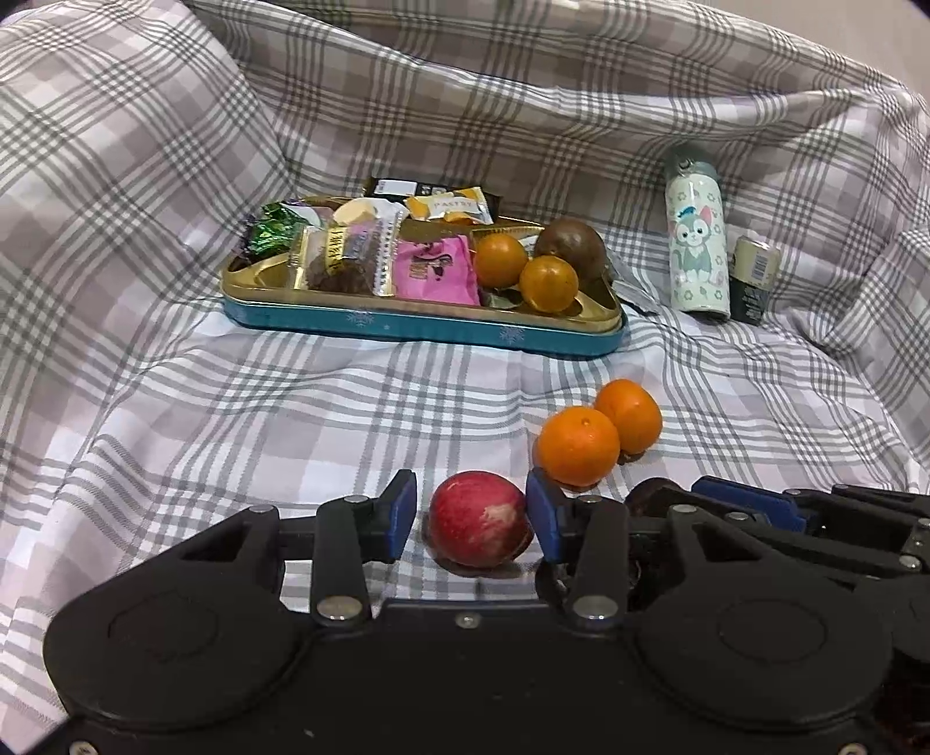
**Question:** In a depth map where nearer surfaces are rendered brighter, which of the pink packet located at 437,271 or the red apple would appear darker?
**Answer:** the pink packet

**Question:** If the two objects were actually the same size, which would look smaller in the image, the pink packet located at 437,271 or the red apple?
**Answer:** the pink packet

